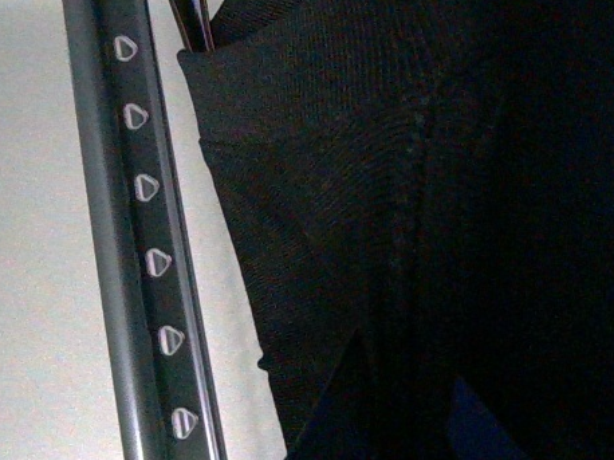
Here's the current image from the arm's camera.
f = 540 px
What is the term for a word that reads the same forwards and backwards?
Such a word is called a palindrome.
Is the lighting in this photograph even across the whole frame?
No, the left side is fairly bright while the right side is very dark.
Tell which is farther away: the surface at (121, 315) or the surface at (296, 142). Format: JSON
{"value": "surface at (121, 315)"}
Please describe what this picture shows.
The picture shows a dark grey strip with a row of small raised triangular shapes running down a pale surface, beside a large piece of dark ribbed and stitched fabric.
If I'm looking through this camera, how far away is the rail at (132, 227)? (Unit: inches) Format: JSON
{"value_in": 13.9}
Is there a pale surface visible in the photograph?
Yes, a pale, whitish surface is visible.
